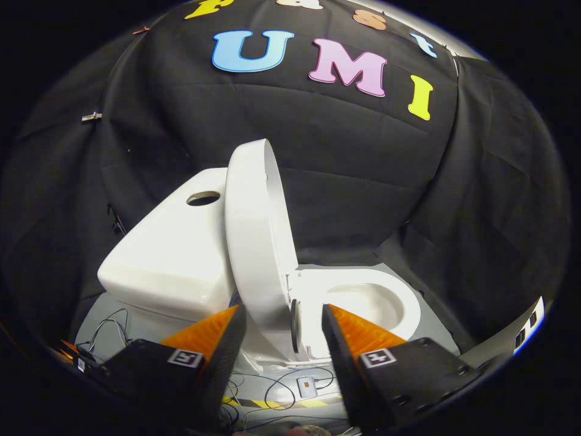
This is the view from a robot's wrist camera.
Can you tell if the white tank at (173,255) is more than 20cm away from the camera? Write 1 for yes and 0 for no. 0
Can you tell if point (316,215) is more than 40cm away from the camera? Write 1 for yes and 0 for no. 1
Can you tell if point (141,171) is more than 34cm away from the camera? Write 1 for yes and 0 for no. 1
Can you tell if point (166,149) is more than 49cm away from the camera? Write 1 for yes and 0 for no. 1
